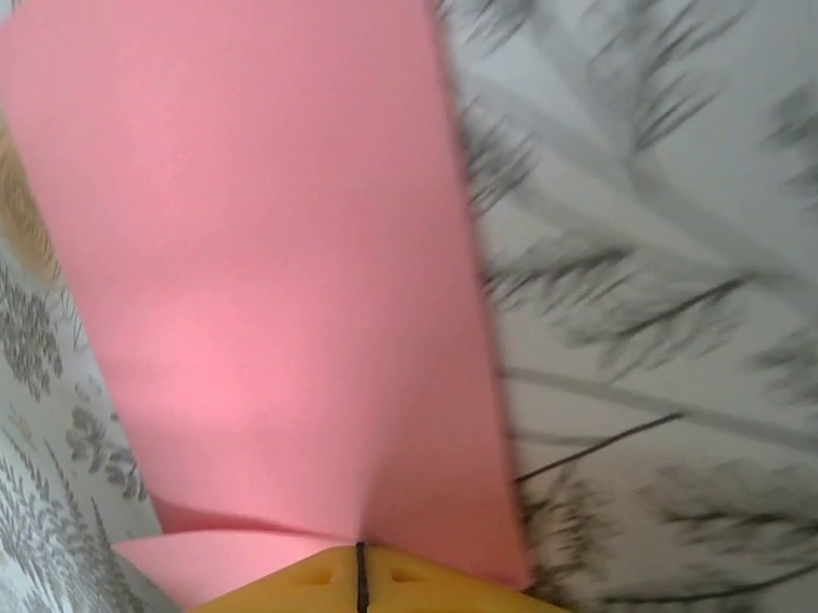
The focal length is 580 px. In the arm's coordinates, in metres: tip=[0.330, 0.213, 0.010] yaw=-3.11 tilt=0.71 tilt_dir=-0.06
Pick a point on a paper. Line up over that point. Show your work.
Paper: at (242, 165)
Where the gripper would land: (368, 568)
Offset right in the picture ≈ -0.021 m
Offset up in the picture ≈ 0.063 m
Picture right, in the arm's axes = (cos(yaw), sin(yaw)) = (cos(-3.11), sin(-3.11)) = (-1.000, -0.032)
Picture up, in the arm's axes = (-sin(yaw), cos(yaw)) = (0.032, -1.000)
Move = offset right × picture right + offset up × picture up = -0.021 × (-1.000, -0.032) + 0.063 × (0.032, -1.000) = (0.023, -0.062) m
Target = tip + move = (0.330, 0.213) + (0.023, -0.062) = (0.353, 0.151) m
Length of the move = √(0.023² + (-0.062)²) = 0.066 m
Lined up already (within 0.02 m)? 0.066 ≥ 0.02, so no
